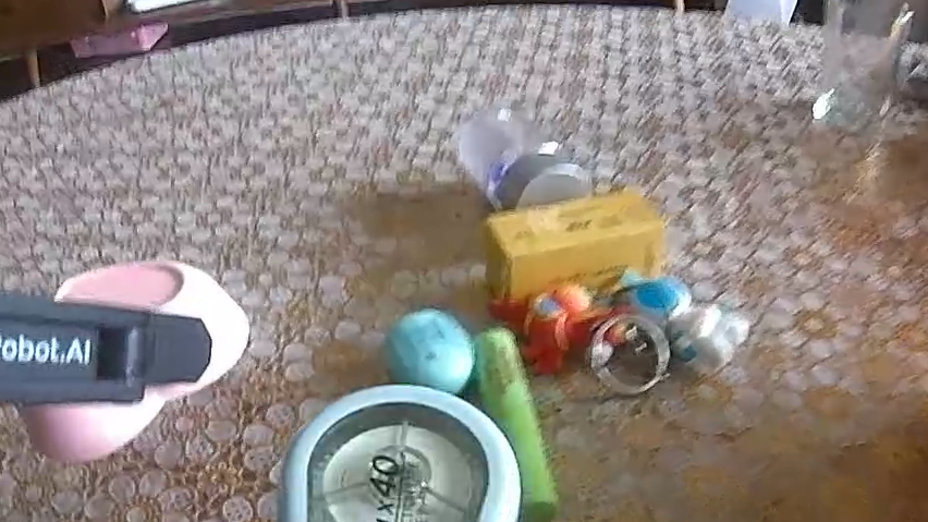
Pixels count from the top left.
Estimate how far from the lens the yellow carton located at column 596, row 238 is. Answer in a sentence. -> From the viewpoint of this photo, the yellow carton located at column 596, row 238 is 31.6 cm away.
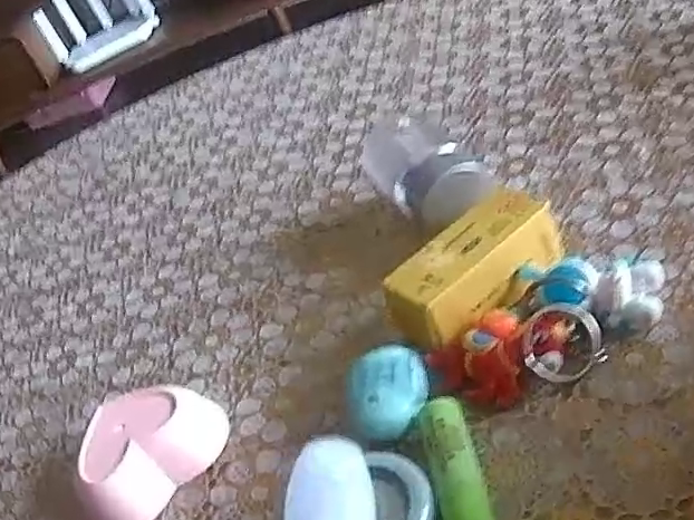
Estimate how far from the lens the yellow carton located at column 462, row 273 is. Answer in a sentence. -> From the viewpoint of this photo, the yellow carton located at column 462, row 273 is 31.6 cm away.
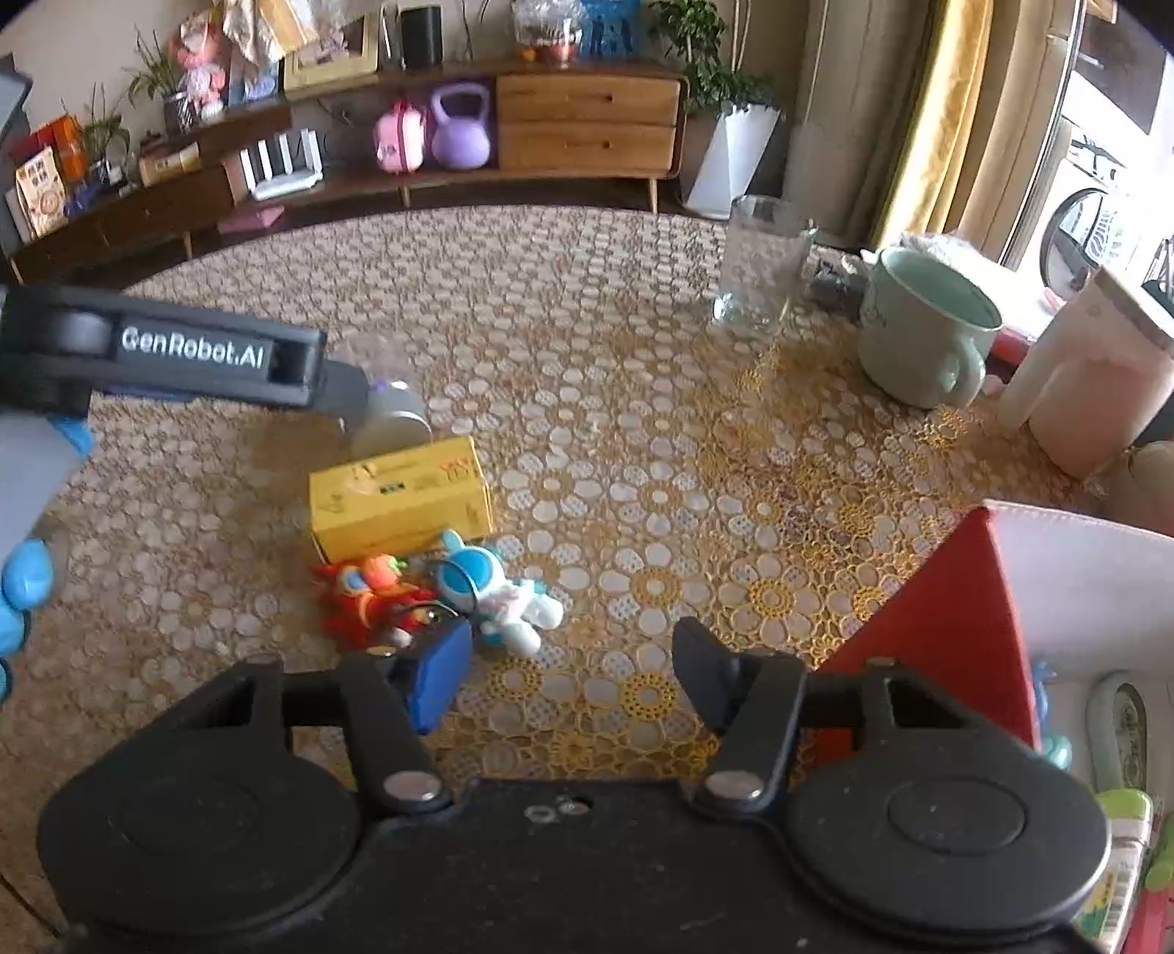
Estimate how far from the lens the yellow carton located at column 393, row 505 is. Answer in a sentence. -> From the viewpoint of this photo, the yellow carton located at column 393, row 505 is 19.6 cm away.
